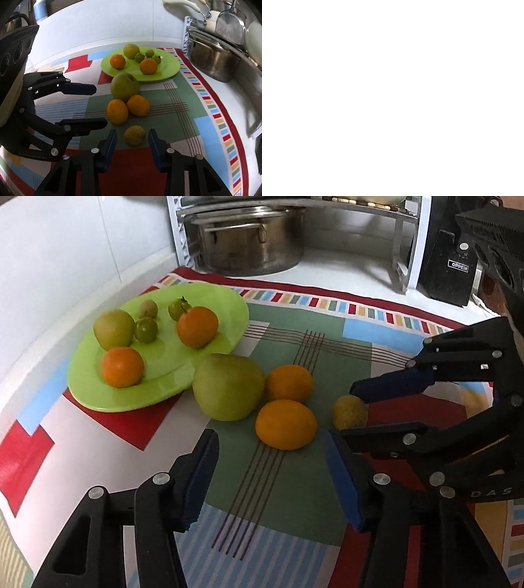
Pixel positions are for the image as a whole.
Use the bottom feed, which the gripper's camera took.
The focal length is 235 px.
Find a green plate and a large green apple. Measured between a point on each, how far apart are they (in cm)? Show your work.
Green plate: pixel (147, 398), depth ≈ 16.4 cm
Large green apple: pixel (227, 387), depth ≈ 14.2 cm
Gap across the image ≈ 7.0 cm
Depth gap = 16.4 - 14.2 = 2.2 cm
Distance = sqrt(gap across the image^2 + depth gap^2) = sqrt(7.0^2 + 2.2^2) = 7.3 cm
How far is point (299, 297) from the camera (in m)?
0.298
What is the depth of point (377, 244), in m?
0.428
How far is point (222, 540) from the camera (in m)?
0.109
